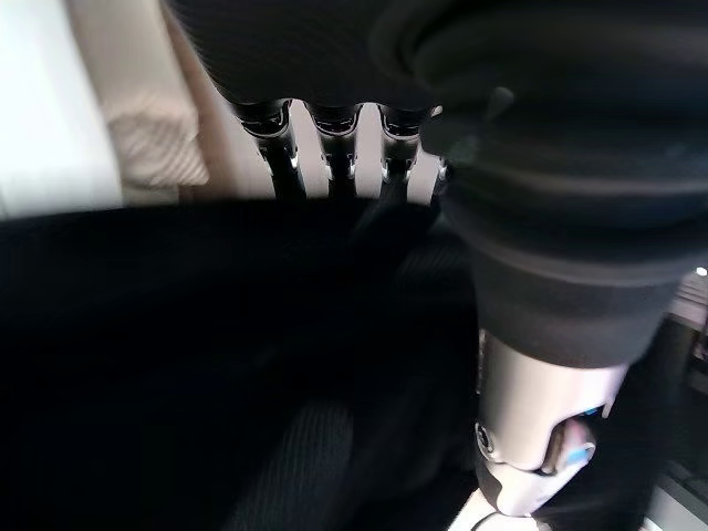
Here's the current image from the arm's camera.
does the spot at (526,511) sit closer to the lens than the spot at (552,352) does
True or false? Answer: False
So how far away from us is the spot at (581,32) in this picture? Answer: Approximately 5.4 centimeters.
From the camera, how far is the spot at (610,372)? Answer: 6.1 centimeters, roughly.
